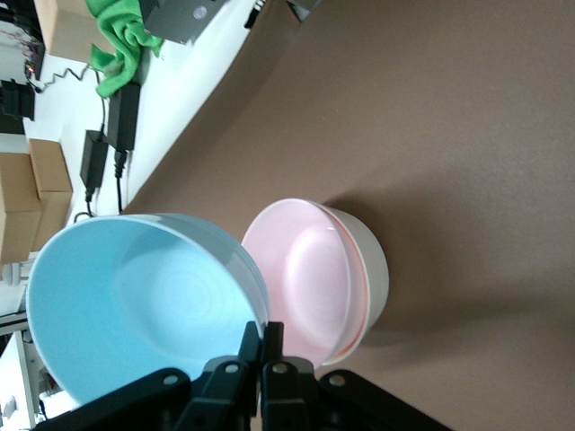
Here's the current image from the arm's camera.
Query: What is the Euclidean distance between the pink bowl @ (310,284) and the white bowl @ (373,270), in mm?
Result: 72 mm or so.
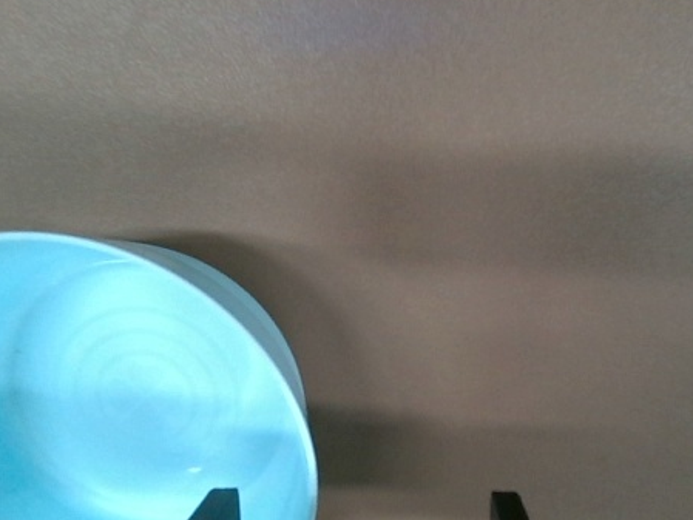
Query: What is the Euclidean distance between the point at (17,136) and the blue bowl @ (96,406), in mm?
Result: 78 mm or so.
